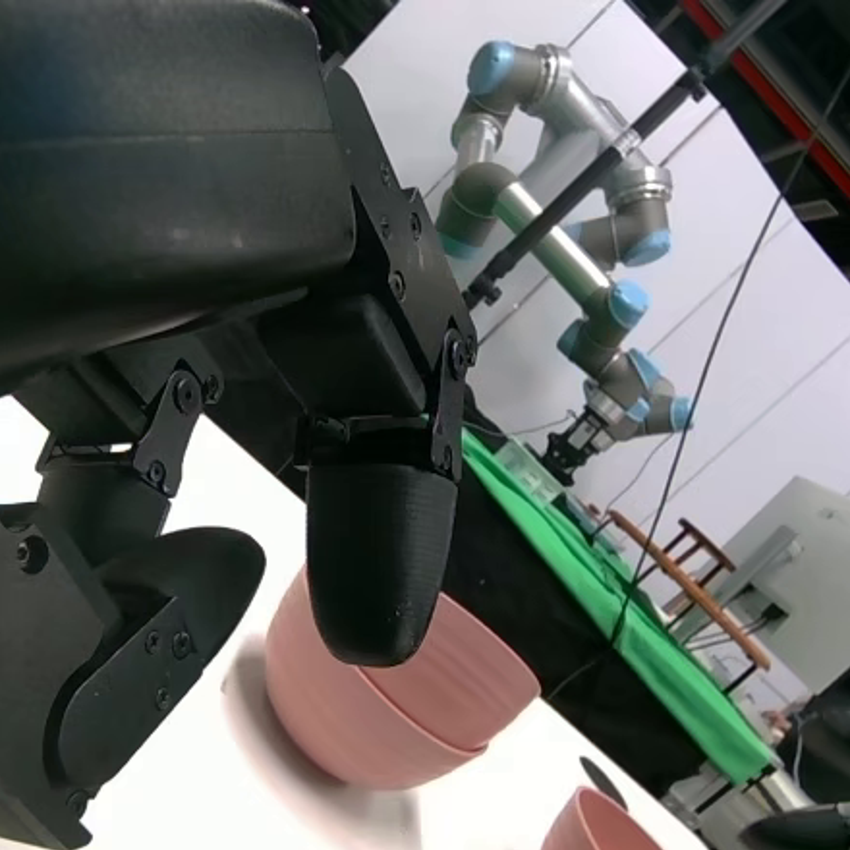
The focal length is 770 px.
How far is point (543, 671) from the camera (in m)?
1.08
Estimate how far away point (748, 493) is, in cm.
252.3
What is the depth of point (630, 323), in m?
1.37
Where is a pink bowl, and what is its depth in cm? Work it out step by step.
Pixel: (464, 686)
Edge pixels: (414, 718), (495, 637)
Size in the image = √((495 - 414)² + (718 - 637)²) = 115 px
Physical size ≈ 4.7 cm
Distance from the camera = focal length · physical size / size in the image = 770 · 4.7 / 115 = 31.5 cm
